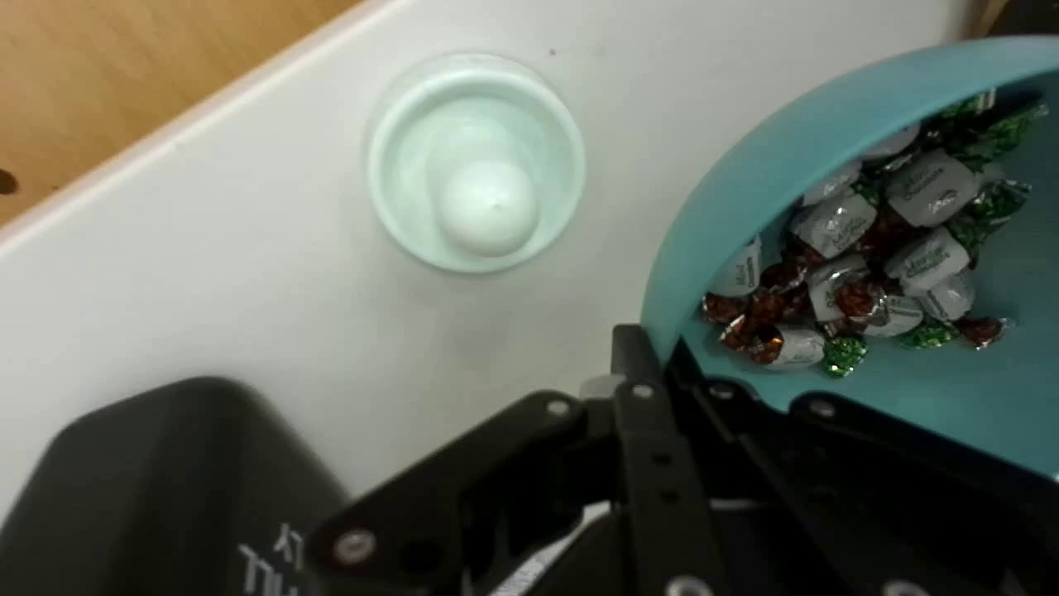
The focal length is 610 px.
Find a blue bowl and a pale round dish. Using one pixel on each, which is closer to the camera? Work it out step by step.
Blue bowl: pixel (918, 406), depth ≈ 23.8 cm
Pale round dish: pixel (476, 112), depth ≈ 26.9 cm
Depths: 23.8 < 26.9
Closer: blue bowl
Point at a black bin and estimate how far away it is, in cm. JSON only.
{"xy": [183, 472], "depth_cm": 27.1}
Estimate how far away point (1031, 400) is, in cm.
22.0
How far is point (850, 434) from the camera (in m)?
0.112
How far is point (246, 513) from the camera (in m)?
0.281
